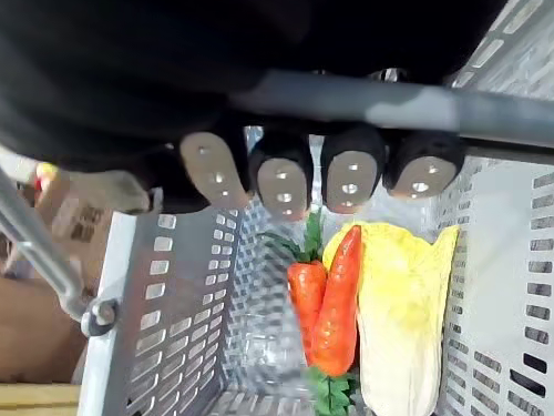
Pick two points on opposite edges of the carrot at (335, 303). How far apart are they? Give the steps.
Actual size ≈ 11.6 cm
Edges: (331, 376), (339, 246)
Size in the image = √((339 - 331)² + (376 - 246)²) = 130 px
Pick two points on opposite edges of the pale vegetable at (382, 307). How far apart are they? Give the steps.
Actual size ≈ 16.1 cm
Edges: (370, 407), (393, 225)
Size in the image = √((393 - 370)² + (407 - 225)²) = 183 px
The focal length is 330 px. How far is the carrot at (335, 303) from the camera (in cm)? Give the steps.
Depth = focal length · actual size / size in the image = 330 · 11.6 / 130 = 29.4 cm
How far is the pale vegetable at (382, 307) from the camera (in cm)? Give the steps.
Depth = focal length · actual size / size in the image = 330 · 16.1 / 183 = 29.0 cm
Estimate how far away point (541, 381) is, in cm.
17.8
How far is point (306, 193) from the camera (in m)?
0.084
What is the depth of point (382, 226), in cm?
30.4
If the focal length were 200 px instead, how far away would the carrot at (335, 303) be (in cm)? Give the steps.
Depth = focal length · actual size / size in the image = 200 · 11.6 / 130 = 17.8 cm
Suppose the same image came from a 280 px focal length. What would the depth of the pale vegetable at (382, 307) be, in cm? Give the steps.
Depth = focal length · actual size / size in the image = 280 · 16.1 / 183 = 24.6 cm
